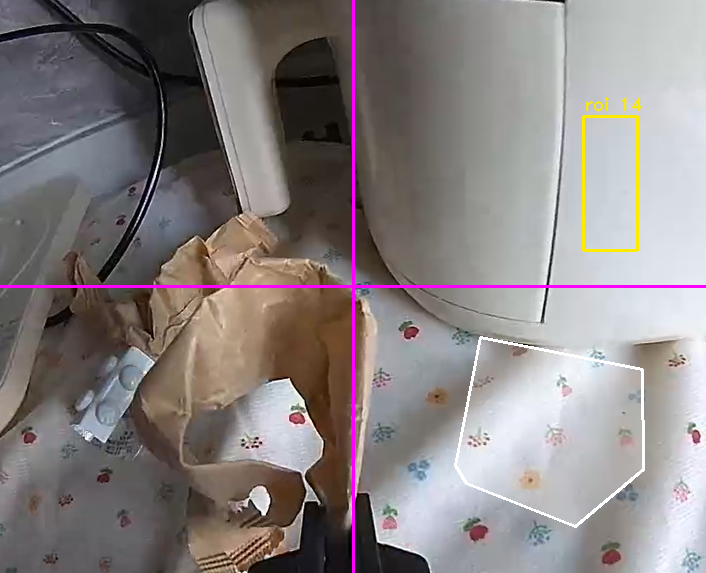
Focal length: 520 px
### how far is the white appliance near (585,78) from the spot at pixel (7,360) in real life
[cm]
25.6

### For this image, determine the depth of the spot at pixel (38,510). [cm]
17.5

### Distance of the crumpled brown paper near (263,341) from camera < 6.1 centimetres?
no

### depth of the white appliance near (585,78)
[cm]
11.2

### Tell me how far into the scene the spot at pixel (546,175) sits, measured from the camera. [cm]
13.5

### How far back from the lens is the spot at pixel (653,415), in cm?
16.3

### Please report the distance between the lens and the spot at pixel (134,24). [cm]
30.0

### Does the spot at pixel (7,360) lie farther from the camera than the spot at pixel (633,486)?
yes

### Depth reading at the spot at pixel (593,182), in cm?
13.3

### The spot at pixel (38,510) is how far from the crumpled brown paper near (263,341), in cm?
14.5

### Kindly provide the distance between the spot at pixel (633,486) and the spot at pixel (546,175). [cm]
10.4

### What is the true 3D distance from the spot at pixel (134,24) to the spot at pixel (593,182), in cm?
30.8

